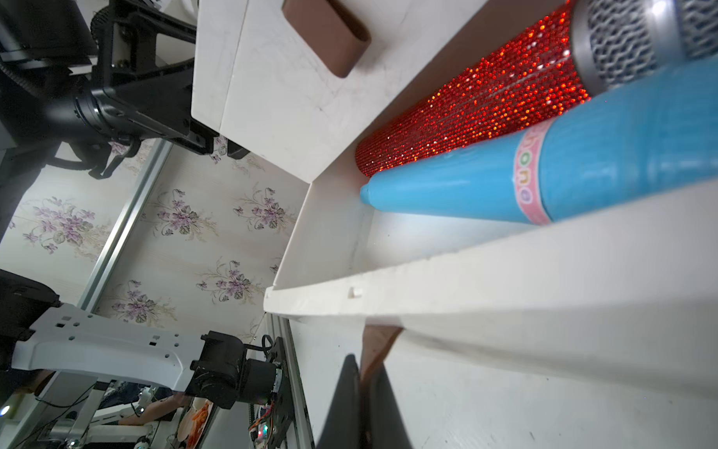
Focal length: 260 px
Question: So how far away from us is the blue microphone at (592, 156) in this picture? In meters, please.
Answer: Approximately 0.08 meters.

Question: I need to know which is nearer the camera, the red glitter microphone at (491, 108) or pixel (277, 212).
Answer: That would be the red glitter microphone at (491, 108).

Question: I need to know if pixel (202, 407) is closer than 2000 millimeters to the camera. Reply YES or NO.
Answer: YES

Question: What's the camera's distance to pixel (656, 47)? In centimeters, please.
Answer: I'd say 7 centimeters.

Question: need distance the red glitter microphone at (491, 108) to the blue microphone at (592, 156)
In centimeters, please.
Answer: It comes to 6 centimeters.

